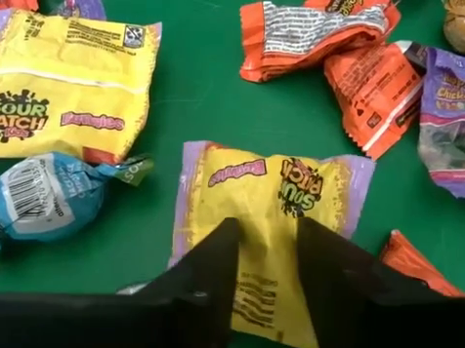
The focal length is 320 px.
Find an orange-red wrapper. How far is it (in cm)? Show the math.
Pixel: (293, 34)
Opposite edges: (242, 41), (378, 41)
Apparent span = 378 - 242 = 136 px
Actual span ≈ 6.5 cm
Distance = focal length * actual span / apparent span = 320 * 6.5 / 136 = 15.3 cm
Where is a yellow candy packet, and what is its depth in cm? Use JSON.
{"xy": [50, 96], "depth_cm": 12.9}
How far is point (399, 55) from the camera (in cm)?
15.0
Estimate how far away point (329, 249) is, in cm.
7.8
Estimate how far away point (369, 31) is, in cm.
14.2
